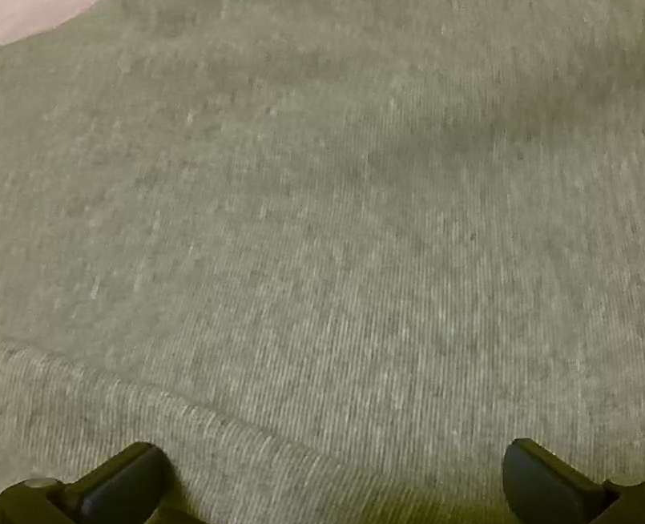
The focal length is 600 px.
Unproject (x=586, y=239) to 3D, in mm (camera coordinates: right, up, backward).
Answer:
(91, 9, -194)

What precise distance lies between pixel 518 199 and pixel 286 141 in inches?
3.50

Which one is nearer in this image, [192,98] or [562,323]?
[562,323]

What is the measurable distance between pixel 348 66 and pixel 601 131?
10.5 centimetres

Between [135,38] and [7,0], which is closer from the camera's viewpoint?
[135,38]

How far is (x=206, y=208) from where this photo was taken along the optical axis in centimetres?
21.4

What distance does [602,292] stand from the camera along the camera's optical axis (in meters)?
0.183

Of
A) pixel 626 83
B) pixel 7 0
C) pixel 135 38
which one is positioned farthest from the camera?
pixel 7 0

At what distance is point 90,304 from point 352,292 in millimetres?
91

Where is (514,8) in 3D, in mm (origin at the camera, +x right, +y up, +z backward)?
(80, 108, -227)

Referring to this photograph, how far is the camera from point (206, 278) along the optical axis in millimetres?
199

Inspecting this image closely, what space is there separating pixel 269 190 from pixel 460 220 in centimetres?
6.8

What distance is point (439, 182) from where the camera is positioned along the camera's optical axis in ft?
0.688

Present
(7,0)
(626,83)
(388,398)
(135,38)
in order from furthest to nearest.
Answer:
(7,0)
(135,38)
(626,83)
(388,398)

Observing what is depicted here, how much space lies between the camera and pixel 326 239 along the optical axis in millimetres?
202

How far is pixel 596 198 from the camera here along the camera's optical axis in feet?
0.660

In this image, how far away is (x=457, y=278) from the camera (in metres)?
0.190

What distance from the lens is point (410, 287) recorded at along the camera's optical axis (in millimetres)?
190

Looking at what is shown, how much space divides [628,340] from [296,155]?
134 millimetres

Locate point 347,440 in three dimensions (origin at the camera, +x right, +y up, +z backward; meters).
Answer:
(0.007, -0.050, -0.163)

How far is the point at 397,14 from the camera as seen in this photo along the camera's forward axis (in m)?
0.243

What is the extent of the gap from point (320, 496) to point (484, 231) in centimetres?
10.5
